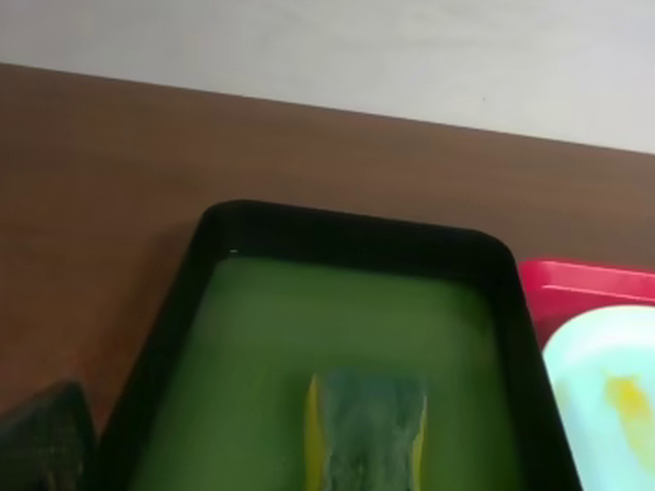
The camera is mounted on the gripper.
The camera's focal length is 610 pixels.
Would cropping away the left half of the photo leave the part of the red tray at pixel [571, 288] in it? yes
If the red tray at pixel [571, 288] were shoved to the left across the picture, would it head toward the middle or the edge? the middle
